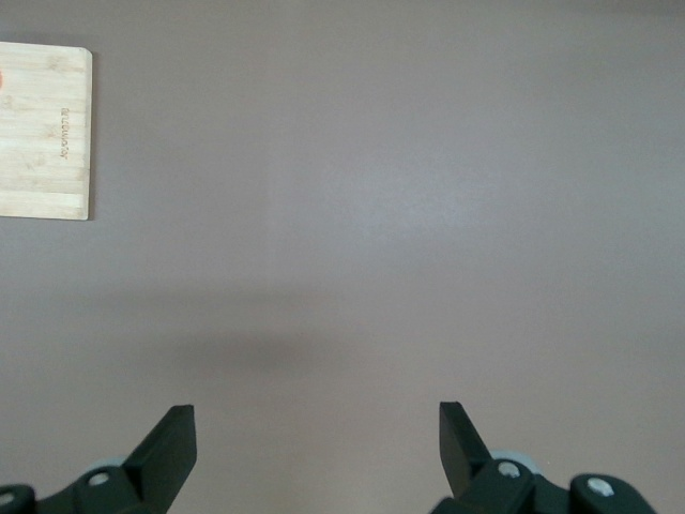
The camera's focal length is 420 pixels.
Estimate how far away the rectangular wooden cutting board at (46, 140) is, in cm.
58.5
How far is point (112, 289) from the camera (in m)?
0.60
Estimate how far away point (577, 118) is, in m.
0.61
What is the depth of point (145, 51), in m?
0.59
